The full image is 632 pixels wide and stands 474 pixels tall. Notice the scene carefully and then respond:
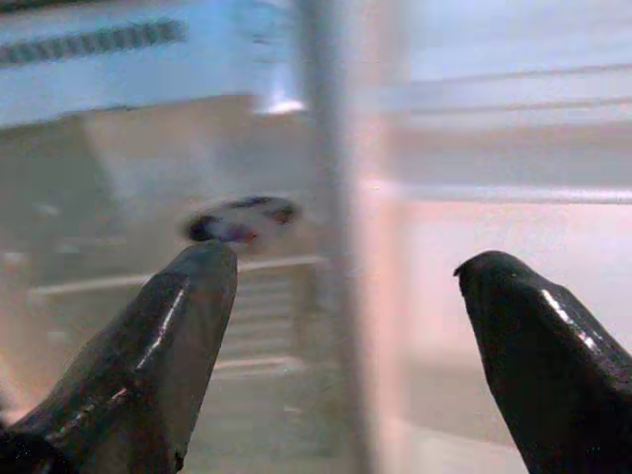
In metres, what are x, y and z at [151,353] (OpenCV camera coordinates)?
(-0.025, 0.019, 0.061)

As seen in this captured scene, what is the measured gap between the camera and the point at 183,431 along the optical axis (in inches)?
2.74

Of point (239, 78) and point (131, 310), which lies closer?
point (131, 310)

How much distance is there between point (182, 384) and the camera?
68mm

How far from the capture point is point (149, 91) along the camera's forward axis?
0.37m

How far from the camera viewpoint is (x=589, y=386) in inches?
2.37

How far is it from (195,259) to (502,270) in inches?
2.57

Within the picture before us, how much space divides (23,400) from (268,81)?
0.46 m

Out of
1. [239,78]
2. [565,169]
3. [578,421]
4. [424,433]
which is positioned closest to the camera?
[578,421]

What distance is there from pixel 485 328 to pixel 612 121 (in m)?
0.13

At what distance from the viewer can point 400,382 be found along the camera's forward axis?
0.25m

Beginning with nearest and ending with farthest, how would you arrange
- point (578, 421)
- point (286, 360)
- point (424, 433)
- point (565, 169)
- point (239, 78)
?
1. point (578, 421)
2. point (565, 169)
3. point (424, 433)
4. point (239, 78)
5. point (286, 360)

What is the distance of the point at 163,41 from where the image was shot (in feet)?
1.16

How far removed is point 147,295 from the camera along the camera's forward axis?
0.07 m

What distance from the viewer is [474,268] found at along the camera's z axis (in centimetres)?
9.4

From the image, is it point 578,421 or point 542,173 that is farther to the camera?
point 542,173

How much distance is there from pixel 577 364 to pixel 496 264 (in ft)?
0.10

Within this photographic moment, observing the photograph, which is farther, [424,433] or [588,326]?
[424,433]

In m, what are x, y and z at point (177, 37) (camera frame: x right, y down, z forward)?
(-0.120, -0.172, 0.352)

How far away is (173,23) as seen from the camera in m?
0.35

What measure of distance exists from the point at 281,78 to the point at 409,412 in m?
0.29

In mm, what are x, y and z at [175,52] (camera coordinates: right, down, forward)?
(-124, -160, 358)

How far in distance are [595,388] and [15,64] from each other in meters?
0.47
